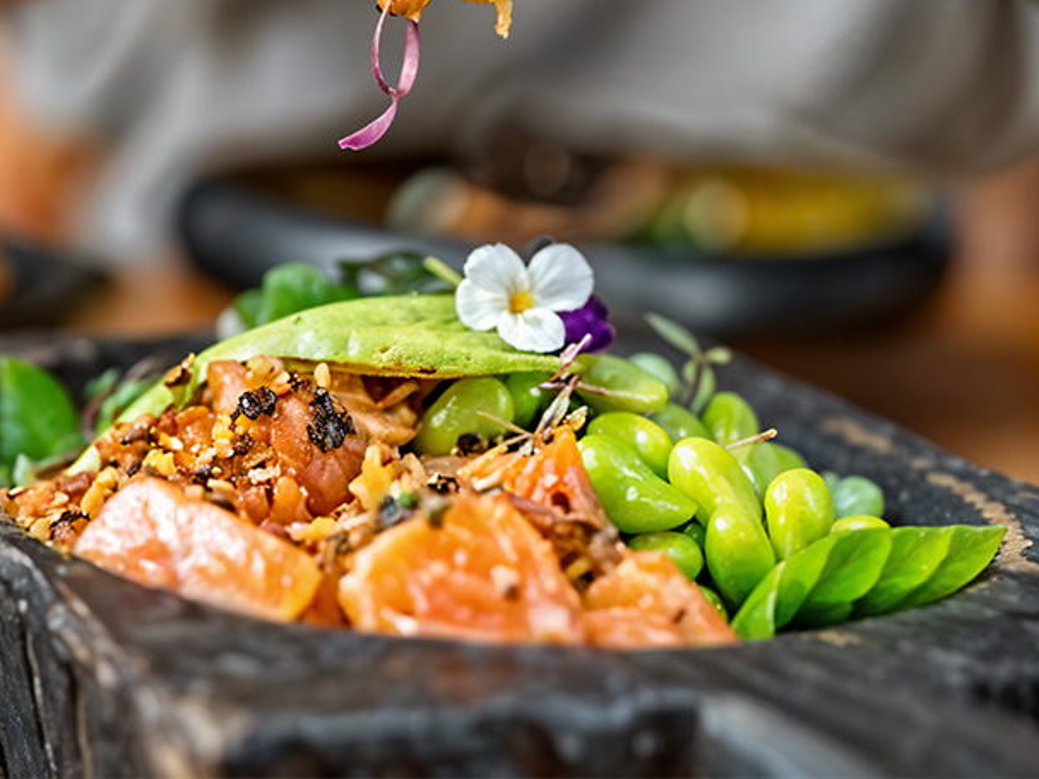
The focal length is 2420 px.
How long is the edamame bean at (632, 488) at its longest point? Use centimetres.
I'd guess 2.1cm.
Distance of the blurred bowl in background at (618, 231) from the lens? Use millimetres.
Roughly 727mm.
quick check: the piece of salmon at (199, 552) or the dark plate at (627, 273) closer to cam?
I'd say the piece of salmon.
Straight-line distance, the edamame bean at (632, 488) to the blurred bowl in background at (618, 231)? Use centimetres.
Estimated: 33.6cm.
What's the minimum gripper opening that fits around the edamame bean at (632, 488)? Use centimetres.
About 1.0cm.
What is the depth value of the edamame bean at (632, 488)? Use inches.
It's 15.5in away.
